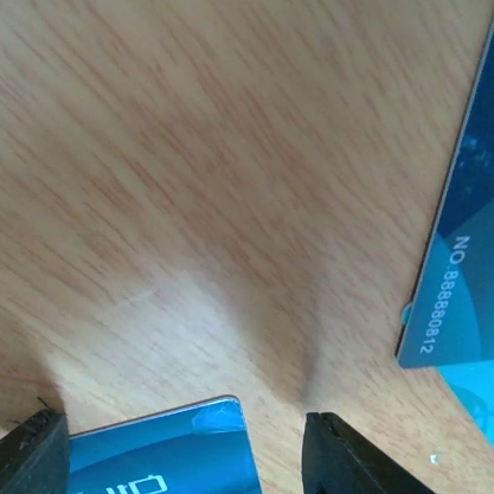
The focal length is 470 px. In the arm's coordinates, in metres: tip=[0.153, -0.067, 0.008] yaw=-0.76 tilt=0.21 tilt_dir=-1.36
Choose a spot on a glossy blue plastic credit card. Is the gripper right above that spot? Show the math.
Glossy blue plastic credit card: pixel (164, 482)
Where the gripper would land: (181, 419)
Gap right in the image ≈ -0.004 m
Gap up in the image ≈ -0.022 m
Image right, in the arm's axes = (cos(yaw), sin(yaw)) = (cos(-0.76), sin(-0.76)) = (0.725, -0.689)
Image up, in the arm's axes = (-sin(yaw), cos(yaw)) = (0.689, 0.725)
Move = gap right × image right + gap up × image up = -0.004 × (0.725, -0.689) + (-0.022) × (0.689, 0.725) = (-0.018, -0.013) m
New position = tip + move = (0.153, -0.067) + (-0.018, -0.013) = (0.135, -0.080) m
Distance to move = √((-0.018)² + (-0.013)²) = 0.022 m
Lined up (within 0.02 m)? 0.022 ≥ 0.02, so no
